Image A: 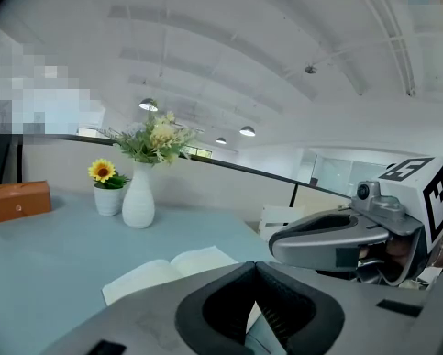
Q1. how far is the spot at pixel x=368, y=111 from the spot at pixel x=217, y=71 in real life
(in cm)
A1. 397.8 cm

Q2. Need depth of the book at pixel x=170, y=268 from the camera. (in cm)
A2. 26.4 cm

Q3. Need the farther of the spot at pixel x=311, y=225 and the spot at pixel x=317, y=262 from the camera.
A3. The spot at pixel x=311, y=225

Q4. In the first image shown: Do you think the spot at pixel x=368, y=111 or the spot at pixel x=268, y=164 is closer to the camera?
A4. The spot at pixel x=368, y=111

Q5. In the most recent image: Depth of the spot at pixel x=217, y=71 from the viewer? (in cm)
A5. 348.2 cm

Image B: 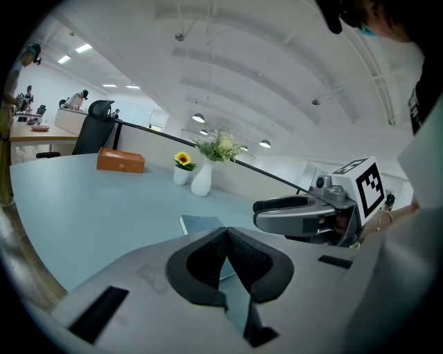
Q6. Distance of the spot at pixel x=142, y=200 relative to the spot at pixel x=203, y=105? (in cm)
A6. 534.6 cm

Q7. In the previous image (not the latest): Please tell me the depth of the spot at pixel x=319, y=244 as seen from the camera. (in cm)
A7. 8.3 cm

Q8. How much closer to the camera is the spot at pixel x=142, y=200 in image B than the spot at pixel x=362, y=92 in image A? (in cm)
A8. 168.8 cm

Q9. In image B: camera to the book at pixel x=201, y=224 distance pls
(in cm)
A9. 31.0 cm

